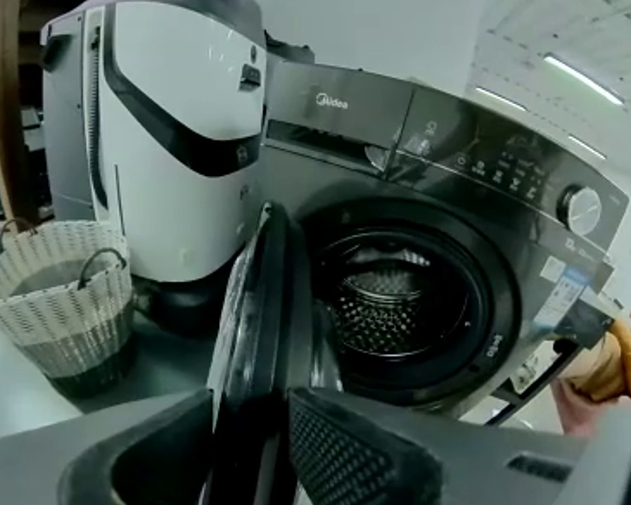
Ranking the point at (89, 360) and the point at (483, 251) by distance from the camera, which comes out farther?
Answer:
point at (89, 360)
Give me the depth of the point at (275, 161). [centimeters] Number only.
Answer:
41.3
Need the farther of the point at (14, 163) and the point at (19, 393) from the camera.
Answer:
point at (14, 163)
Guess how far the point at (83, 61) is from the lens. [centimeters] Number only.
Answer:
40.9
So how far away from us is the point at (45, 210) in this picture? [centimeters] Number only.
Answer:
100.7
